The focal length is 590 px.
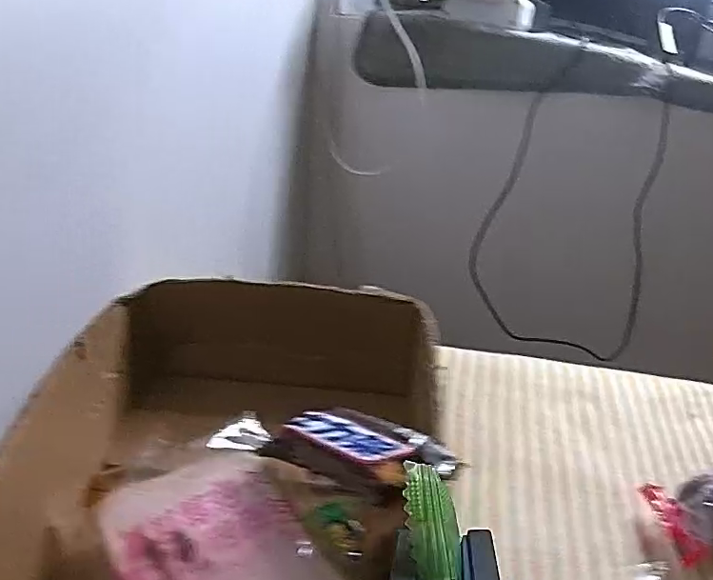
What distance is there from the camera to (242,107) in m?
0.448

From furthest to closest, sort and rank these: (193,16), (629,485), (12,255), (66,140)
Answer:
1. (193,16)
2. (629,485)
3. (66,140)
4. (12,255)

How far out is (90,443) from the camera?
0.848ft

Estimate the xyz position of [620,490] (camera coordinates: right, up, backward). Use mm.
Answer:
(134, -100, -264)

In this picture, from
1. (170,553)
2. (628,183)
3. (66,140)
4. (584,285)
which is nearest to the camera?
(170,553)

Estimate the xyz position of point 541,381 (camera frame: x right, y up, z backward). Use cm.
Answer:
(11.3, -5.5, -34.3)

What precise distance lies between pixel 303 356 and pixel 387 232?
0.355 meters

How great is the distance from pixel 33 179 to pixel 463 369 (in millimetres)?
261

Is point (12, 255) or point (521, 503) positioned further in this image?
point (521, 503)

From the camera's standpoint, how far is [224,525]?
193 mm

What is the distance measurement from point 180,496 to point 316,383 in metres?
0.133

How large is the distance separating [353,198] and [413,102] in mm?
126

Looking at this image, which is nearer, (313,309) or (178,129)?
(313,309)

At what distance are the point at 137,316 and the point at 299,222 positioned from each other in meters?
0.372

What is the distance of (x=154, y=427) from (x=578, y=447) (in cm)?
22.8

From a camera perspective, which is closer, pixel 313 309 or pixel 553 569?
pixel 553 569

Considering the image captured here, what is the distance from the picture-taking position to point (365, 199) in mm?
646

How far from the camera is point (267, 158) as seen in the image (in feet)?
1.748

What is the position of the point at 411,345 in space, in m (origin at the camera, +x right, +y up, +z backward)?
(0.029, -0.029, -0.303)

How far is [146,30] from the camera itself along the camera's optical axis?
0.287m

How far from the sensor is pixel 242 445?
224 mm

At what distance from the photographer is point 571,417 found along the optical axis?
1.030 ft

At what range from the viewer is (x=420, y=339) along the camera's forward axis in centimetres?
29.4
